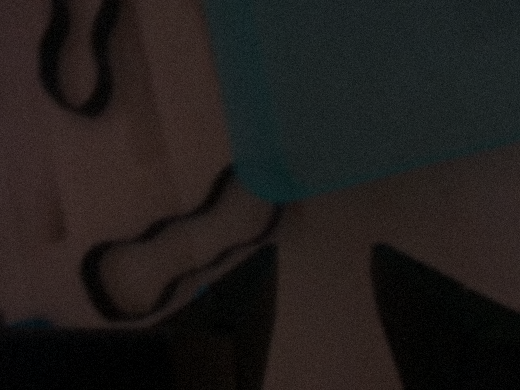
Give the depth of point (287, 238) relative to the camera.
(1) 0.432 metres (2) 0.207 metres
2
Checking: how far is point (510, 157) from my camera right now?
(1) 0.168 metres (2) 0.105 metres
1
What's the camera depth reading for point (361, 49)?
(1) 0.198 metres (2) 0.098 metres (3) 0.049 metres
1
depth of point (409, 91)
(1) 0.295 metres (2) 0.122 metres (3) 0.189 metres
3
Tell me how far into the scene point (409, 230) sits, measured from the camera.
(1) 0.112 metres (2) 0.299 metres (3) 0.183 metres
3
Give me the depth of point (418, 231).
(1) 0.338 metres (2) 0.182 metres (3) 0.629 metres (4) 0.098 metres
2
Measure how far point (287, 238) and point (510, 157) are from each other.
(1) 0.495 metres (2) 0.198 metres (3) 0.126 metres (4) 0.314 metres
3
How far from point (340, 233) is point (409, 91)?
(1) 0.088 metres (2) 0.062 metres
1
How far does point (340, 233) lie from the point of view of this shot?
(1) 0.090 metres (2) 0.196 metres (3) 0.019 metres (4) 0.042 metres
2
